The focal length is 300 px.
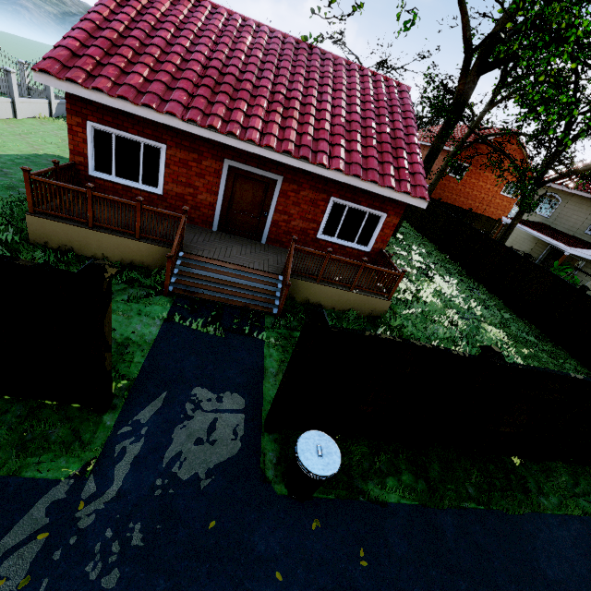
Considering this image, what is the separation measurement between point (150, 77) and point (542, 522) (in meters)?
13.1

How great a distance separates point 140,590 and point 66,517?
123cm

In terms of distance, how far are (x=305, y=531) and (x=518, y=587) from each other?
333 centimetres

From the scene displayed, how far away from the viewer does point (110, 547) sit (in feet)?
11.2

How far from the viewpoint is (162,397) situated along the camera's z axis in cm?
509

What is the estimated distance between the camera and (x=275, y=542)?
3.93 meters

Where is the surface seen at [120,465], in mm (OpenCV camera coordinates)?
(-2434, 2369, 4109)

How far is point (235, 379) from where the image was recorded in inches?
230

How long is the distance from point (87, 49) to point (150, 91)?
2017mm

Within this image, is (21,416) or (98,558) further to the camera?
(21,416)

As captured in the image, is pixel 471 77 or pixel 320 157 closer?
pixel 320 157

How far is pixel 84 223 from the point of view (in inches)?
296

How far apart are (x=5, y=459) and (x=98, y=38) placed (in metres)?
9.87

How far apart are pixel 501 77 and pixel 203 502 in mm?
32799

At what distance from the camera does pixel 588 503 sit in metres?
6.08

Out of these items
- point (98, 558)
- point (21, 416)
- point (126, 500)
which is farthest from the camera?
point (21, 416)

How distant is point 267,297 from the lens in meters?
8.16

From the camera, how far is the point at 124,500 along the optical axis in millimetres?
3811

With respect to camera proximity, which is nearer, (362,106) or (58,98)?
(362,106)

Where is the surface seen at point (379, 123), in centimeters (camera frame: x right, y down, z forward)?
(289, -588, 1009)

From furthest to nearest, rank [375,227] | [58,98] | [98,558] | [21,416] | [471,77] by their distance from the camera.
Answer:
1. [58,98]
2. [471,77]
3. [375,227]
4. [21,416]
5. [98,558]

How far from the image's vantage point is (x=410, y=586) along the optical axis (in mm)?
3975

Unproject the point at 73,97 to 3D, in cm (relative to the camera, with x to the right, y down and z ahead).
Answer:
(-569, -507, 757)
